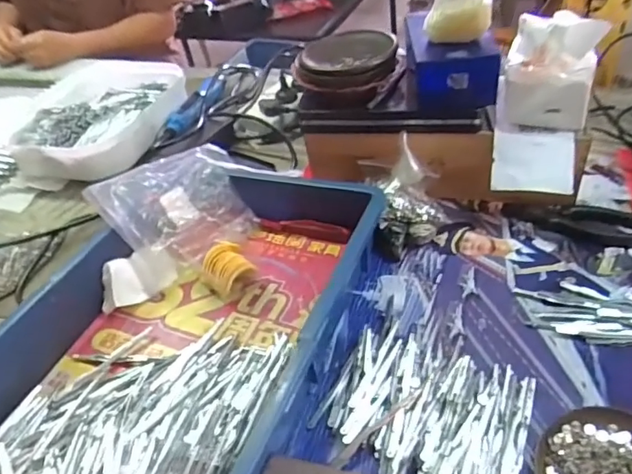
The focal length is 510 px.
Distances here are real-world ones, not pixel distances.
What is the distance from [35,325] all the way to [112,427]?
137 millimetres

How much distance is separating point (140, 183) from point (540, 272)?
45.5cm

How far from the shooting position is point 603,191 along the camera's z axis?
24.70 inches

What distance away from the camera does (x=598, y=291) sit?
52.3 centimetres

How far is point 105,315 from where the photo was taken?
0.574m

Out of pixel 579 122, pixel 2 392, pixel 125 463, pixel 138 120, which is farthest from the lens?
pixel 138 120

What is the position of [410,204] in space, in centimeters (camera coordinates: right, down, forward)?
(11.2, -3.8, 59.5)

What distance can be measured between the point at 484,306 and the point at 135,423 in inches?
13.59

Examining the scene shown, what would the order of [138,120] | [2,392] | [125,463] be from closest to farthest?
[125,463], [2,392], [138,120]

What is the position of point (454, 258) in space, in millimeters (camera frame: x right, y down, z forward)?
(160, 24, 583)

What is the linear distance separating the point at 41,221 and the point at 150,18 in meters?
0.681

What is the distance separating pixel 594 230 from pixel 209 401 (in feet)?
1.527

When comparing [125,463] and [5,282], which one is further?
[5,282]

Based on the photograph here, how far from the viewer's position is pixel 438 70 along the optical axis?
54.5cm

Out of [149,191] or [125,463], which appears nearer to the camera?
[125,463]

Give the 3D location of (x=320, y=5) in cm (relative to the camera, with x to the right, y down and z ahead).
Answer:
(1.8, -77.4, 172.1)

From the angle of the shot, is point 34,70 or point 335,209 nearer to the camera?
point 335,209

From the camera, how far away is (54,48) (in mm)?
1190

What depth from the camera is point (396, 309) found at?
53.4cm

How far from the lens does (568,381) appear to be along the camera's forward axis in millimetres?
448

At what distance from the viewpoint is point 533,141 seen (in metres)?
0.569

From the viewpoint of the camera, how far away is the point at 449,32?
0.553m

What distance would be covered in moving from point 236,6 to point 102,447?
1.520m
